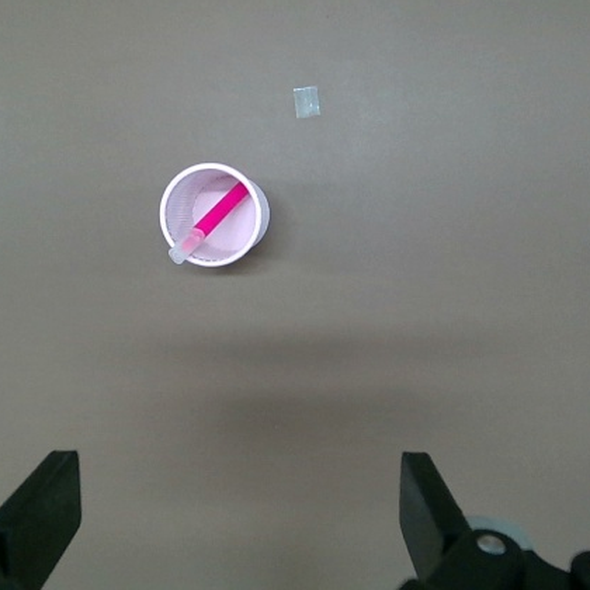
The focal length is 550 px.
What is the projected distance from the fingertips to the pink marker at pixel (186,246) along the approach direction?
Approx. 12.9 inches.
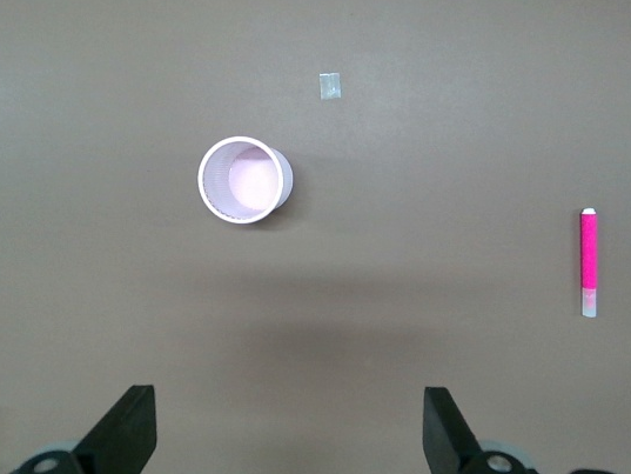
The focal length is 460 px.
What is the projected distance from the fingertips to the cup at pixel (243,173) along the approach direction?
Approx. 15.2 inches.
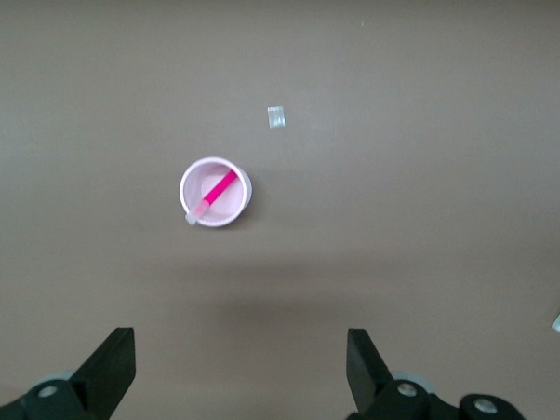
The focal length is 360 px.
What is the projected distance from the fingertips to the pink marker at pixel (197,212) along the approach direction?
Approx. 12.9 inches.
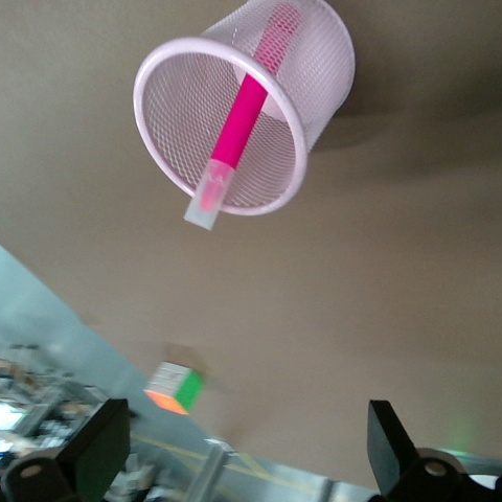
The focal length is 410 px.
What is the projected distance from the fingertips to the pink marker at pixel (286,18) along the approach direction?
Approx. 1.6 inches.
